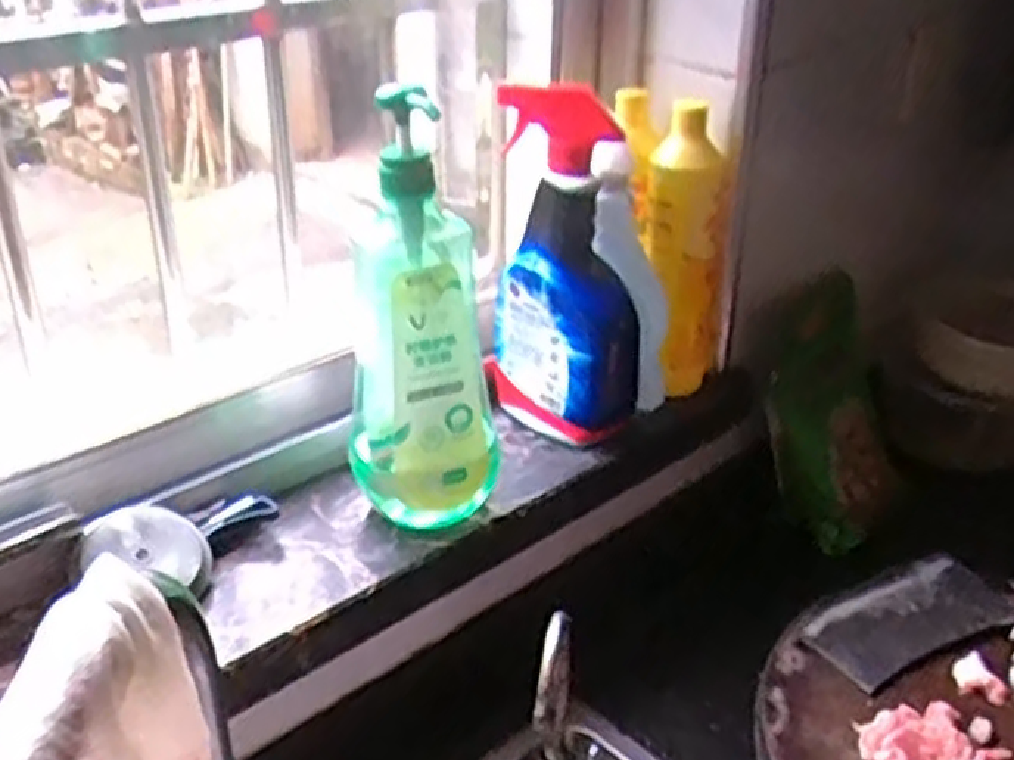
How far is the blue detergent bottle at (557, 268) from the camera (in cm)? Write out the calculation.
Endpoints: (573, 83), (559, 441)
True size ≈ 28.6 cm
Size in the image = sqrt((573 - 559)^2 + (441 - 83)^2) = 358 px
Focal length ≈ 1040 px
Distance = focal length * true size / size in the image = 1040 * 28.6 / 358 = 83.1 cm
